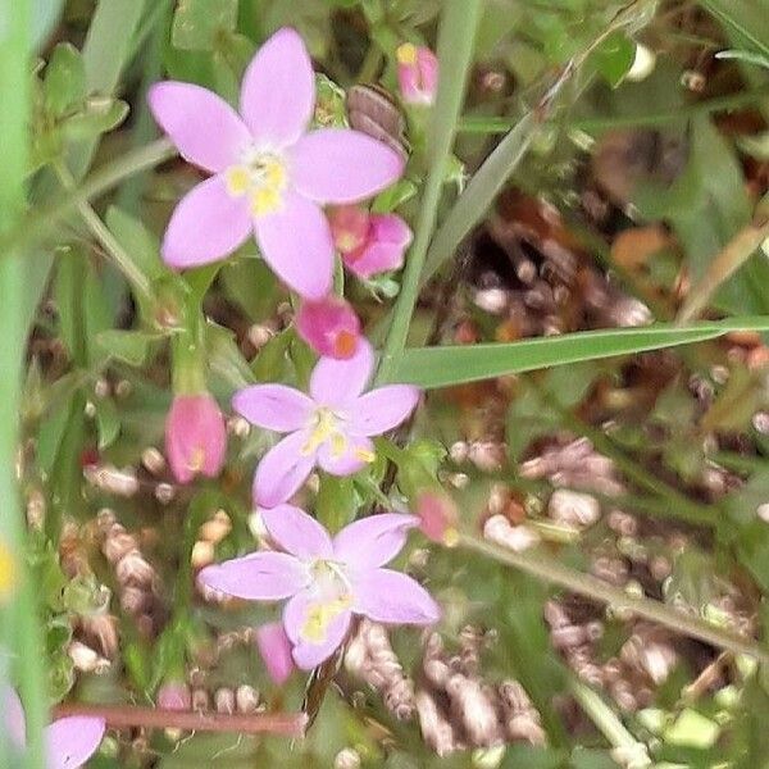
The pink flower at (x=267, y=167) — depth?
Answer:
Around 8.8 centimeters.
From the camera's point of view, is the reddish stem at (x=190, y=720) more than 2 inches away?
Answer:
Yes
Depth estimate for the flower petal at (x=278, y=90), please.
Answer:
8.6 centimeters, roughly.
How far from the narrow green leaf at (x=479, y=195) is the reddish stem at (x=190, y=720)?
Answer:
Somewhere around 3.2 centimeters.
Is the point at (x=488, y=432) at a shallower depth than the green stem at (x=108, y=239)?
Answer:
No
